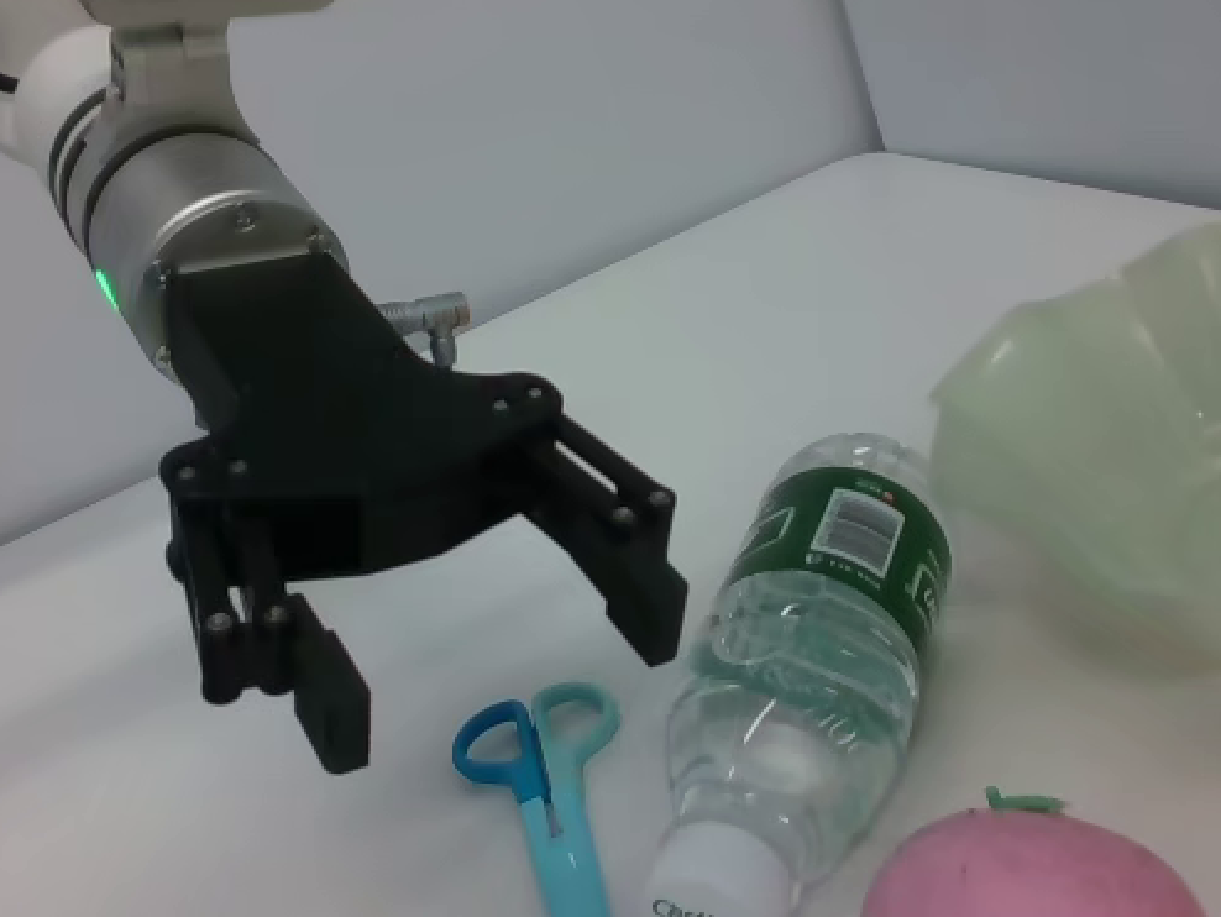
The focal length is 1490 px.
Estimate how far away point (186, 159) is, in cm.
38.6
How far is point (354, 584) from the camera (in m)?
0.609
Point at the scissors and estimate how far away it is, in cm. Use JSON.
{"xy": [542, 774], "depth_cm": 43.8}
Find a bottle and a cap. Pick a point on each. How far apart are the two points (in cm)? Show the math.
Bottle: at (789, 725), depth: about 35.9 cm
Cap: at (718, 893), depth: about 32.4 cm
Gap across the image: about 3.5 cm
Depth gap = 35.9 - 32.4 = 3.5 cm
Straight-line distance = sqrt(gap across the image^2 + depth gap^2) = sqrt(3.5^2 + 3.5^2) = 4.9 cm
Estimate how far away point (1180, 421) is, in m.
0.480
